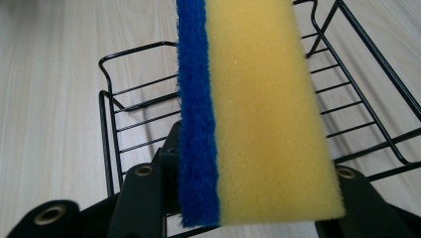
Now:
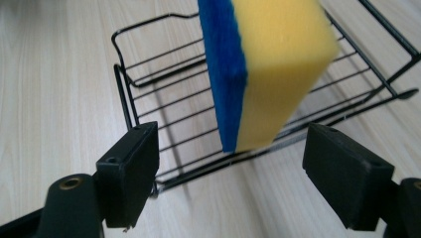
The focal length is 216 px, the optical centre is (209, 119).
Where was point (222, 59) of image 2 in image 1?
moved
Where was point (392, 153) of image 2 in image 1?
hidden
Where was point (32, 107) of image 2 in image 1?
[17, 120]
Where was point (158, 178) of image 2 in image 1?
hidden
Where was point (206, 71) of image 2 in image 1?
hidden
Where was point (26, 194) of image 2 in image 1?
out of view
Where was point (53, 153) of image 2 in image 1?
[33, 174]
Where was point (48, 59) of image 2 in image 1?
[39, 69]
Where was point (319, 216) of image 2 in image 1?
out of view
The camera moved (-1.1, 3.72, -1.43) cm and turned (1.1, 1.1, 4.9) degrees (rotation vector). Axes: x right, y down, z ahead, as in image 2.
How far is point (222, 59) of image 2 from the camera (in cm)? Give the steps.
In image 1: it moved, so can't triangulate
Depth ~ 6.1 cm
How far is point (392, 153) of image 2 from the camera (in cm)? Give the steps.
In image 1: hidden, so can't triangulate
Depth ~ 17.4 cm
